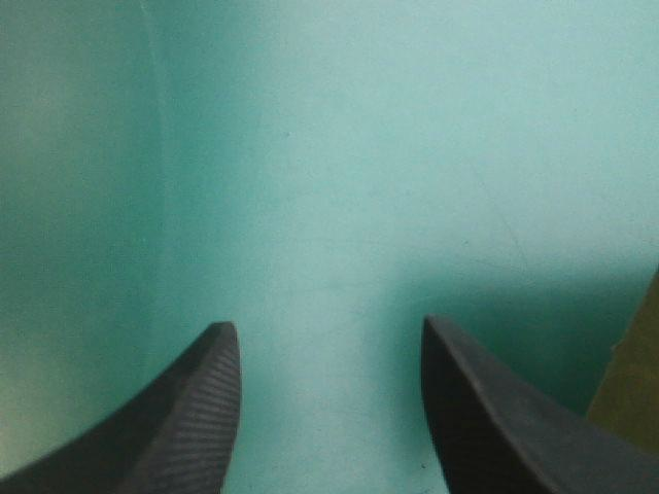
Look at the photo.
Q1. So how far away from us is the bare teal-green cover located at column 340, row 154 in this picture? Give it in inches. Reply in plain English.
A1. Depth: 13.9 inches.

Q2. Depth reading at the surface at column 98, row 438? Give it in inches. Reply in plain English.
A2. It's about 2.9 inches away.

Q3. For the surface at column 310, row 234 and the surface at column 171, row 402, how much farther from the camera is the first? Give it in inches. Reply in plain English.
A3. Around 9.8 inches deeper.

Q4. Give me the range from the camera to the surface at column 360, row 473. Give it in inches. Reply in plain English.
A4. The surface at column 360, row 473 sits about 11.6 inches away.

